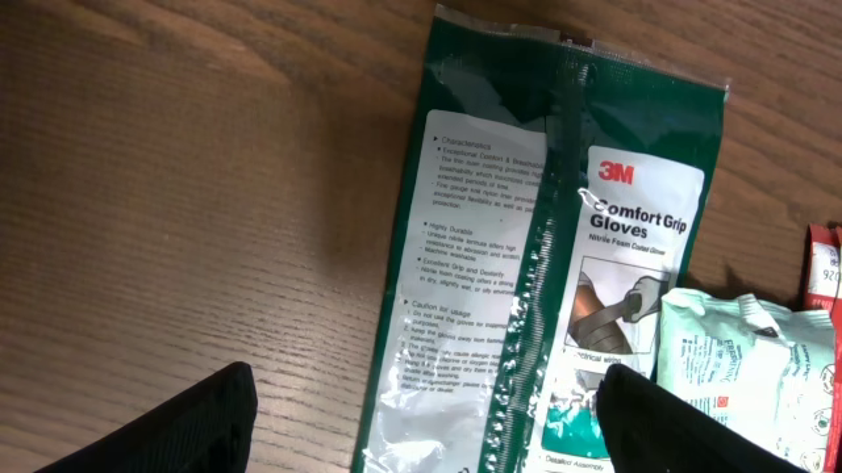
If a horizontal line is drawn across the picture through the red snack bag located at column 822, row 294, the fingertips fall below it.
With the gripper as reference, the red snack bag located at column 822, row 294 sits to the right.
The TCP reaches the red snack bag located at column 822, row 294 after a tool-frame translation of 19.2 cm right, 4.2 cm down and 10.0 cm forward.
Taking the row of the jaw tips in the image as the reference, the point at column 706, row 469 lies below it.
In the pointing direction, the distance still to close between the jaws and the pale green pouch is 7.2 cm.
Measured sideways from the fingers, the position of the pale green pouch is 14.0 cm right.
